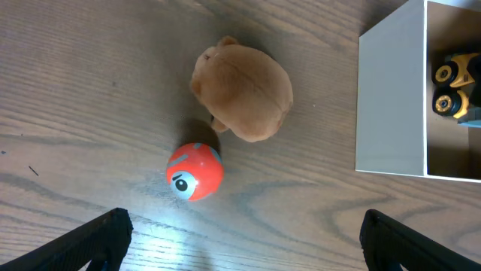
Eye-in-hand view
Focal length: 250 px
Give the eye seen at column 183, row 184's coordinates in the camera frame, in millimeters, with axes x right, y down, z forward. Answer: (-56, 45, 229)
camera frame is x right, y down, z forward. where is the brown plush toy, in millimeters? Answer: (-1, -48, 223)
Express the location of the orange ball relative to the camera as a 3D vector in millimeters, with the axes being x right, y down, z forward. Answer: (-45, 36, 228)
